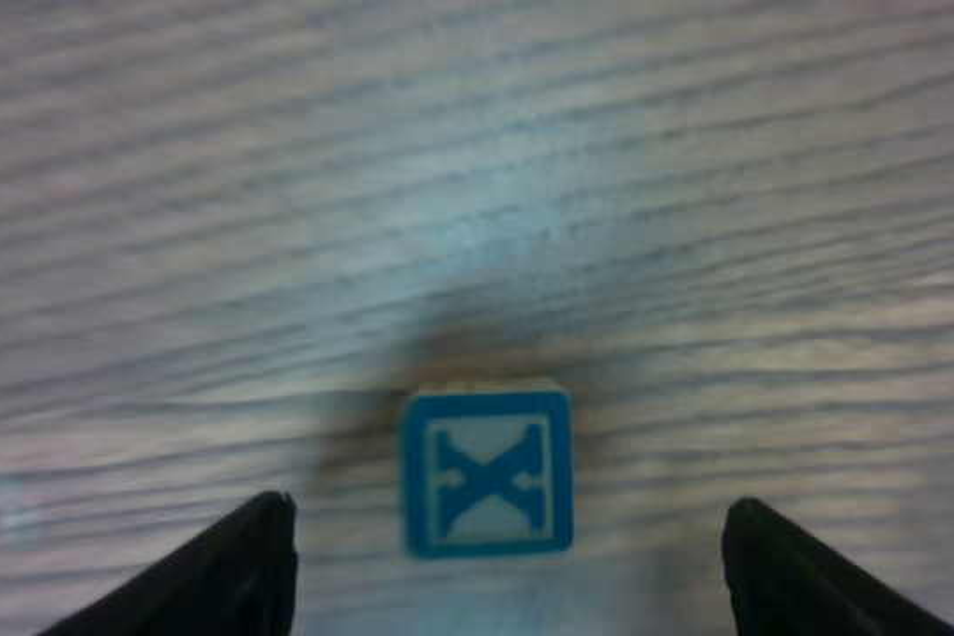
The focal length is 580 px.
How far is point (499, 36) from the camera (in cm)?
13.6
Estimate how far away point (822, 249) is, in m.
0.139
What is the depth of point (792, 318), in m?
0.138
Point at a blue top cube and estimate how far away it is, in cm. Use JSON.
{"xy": [486, 433], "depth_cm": 10.2}
